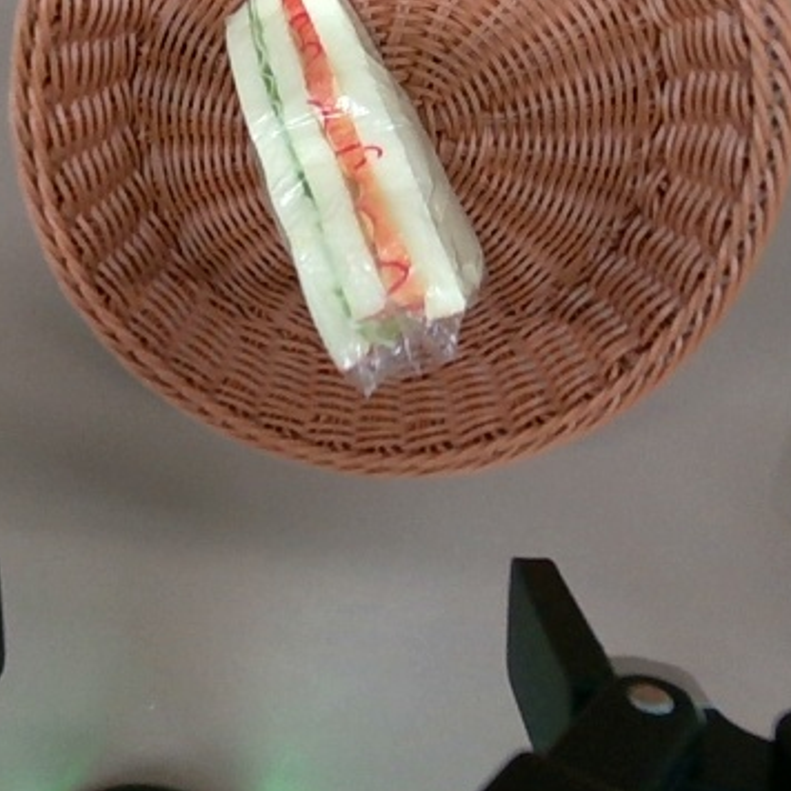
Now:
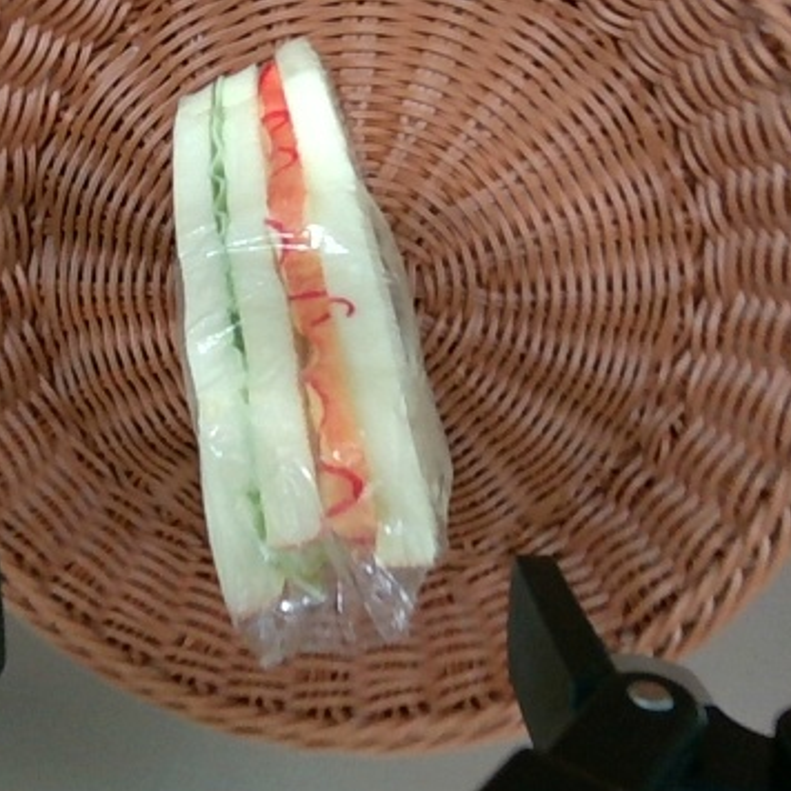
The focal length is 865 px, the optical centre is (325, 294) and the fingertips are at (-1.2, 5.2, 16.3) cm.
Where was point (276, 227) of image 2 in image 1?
[316, 104]
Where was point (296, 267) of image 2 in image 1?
[336, 130]
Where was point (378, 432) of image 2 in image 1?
[412, 231]
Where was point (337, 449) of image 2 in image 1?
[386, 249]
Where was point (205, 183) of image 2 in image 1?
[259, 81]
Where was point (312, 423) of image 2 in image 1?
[368, 236]
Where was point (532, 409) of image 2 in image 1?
[546, 197]
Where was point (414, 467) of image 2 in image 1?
[440, 249]
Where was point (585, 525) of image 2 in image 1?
[605, 277]
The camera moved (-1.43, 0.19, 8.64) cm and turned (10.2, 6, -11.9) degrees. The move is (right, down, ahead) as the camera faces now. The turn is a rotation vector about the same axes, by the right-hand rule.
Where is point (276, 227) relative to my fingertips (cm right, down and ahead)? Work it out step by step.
Same point in image 1: (316, 104)
Lens distortion: small
Without the rotation = (316, 104) rotated by (-10.2, -6, 11.9) degrees = (250, 252)
Disparity in x = 250 - 276 = -26 px
Pixels from centre = 250 - 325 = -75 px
Depth = (focal length · move right - pixels from centre · move ahead) / disparity = (865 · (-1.43) - (-75) · 8.64) / (-26) = (-1236.95 - (-648)) / (-26) = -588.95 / (-26) = 22.7 cm
Right of the camera = (x - centre x) · depth / focal length = (276 - 325) · 22.7 / 865 = -1.3 cm
Down from the camera = (y - centre y) · depth / focal length = (227 - 294) · 22.7 / 865 = -1.8 cm
Offset = (right, down, depth) - fingertips = (-1.3, -1.8, 22.7) - (-1.2, 5.2, 16.3) = (-0.1, -7.0, 6.4) cm
Between the fingers? no
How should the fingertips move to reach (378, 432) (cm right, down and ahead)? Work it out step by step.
Same point in image 1: (412, 231)
Lens distortion: small
Without the rotation = (412, 231) rotated by (-10.2, -6, 11.9) degrees = (317, 394)
Disparity in x = 317 - 378 = -61 px
Pixels from centre = 317 - 325 = -8 px
Depth = (focal length · move right - pixels from centre · move ahead) / disparity = (865 · (-1.43) - (-8) · 8.64) / (-61) = (-1236.95 - (-69.12)) / (-61) = -1167.83 / (-61) = 19.1 cm
Right of the camera = (x - centre x) · depth / focal length = (378 - 325) · 19.1 / 865 = 1.2 cm
Down from the camera = (y - centre y) · depth / focal length = (432 - 294) · 19.1 / 865 = 3.0 cm
Offset = (right, down, depth) - fingertips = (1.2, 3.0, 19.1) - (-1.2, 5.2, 16.3) = (2.4, -2.2, 2.8) cm
Between the fingers? no
